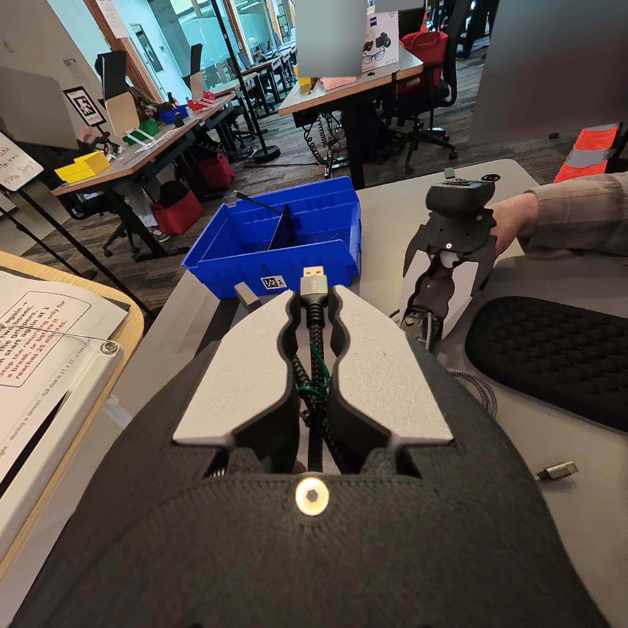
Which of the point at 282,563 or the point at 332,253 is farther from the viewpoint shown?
the point at 332,253

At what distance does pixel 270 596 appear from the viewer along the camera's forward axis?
1.51 inches

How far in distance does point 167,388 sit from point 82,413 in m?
0.19

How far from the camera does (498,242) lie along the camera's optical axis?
32.8 cm

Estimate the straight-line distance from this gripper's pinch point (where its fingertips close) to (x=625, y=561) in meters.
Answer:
0.30

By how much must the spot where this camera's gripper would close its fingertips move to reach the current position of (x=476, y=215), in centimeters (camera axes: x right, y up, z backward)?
(18.8, 10.4, -16.3)

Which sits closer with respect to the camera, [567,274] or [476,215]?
[476,215]

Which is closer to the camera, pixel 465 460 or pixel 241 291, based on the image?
pixel 465 460

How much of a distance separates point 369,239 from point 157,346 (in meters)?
0.45

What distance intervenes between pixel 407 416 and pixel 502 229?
357mm

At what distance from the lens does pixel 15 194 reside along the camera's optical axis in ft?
13.73

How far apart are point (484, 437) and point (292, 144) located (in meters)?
4.37

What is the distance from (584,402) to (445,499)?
1.009 feet

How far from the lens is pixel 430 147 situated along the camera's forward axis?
2.45 meters

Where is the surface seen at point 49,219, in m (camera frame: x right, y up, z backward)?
(-1.252, 0.447, -1.249)

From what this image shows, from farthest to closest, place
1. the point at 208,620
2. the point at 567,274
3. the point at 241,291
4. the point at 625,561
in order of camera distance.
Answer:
the point at 567,274 → the point at 625,561 → the point at 241,291 → the point at 208,620

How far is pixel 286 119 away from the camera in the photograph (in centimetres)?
479.9

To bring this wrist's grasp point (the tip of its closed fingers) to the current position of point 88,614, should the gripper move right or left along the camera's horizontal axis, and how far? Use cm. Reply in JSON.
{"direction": "left", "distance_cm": 3.2}

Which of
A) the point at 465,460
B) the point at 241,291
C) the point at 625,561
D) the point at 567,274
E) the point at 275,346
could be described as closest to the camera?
the point at 465,460

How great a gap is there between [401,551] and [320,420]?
65mm

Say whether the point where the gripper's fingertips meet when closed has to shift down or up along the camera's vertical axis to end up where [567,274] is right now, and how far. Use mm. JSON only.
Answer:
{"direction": "up", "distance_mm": 42}

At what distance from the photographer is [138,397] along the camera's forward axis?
16.35 inches

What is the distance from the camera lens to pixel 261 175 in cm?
315.6

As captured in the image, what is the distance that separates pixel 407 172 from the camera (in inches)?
87.60

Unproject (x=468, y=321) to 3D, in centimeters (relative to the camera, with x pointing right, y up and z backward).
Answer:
(20.7, -1.0, -35.3)

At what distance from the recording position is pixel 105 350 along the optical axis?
0.737 feet

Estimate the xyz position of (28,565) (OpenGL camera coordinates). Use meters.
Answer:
(-0.321, -0.283, -0.296)
